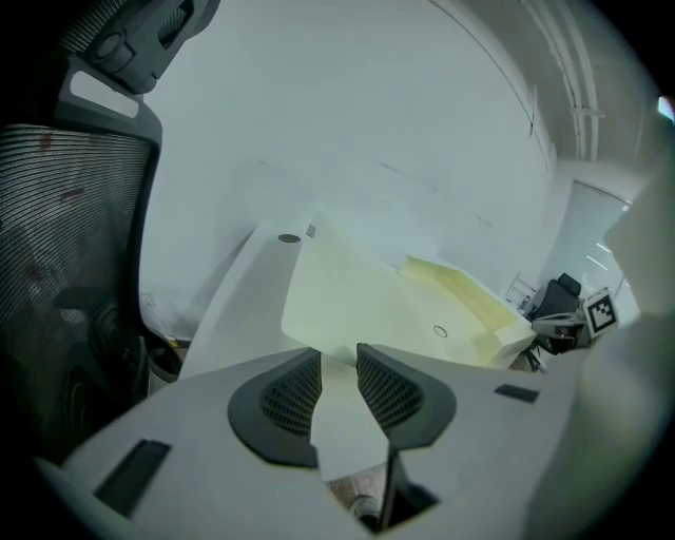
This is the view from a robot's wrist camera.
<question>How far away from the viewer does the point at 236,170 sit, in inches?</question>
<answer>roughly 16.2 in</answer>
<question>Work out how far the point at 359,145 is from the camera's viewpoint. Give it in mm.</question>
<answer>roughly 473 mm</answer>
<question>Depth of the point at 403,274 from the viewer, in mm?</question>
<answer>roughly 437 mm</answer>
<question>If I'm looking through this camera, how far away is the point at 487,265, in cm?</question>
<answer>roughly 109.8 cm</answer>
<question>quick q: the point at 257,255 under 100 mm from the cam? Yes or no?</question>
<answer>no</answer>
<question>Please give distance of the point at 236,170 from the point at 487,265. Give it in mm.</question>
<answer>roughly 1776 mm</answer>
